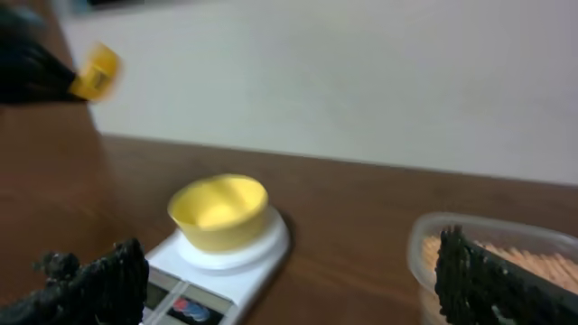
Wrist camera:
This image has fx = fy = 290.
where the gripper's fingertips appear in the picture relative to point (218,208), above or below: below
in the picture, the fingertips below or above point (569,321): above
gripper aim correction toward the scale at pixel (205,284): left 0.092 m; down 0.193 m
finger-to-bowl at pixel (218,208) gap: 0.334 m
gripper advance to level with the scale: 0.169 m
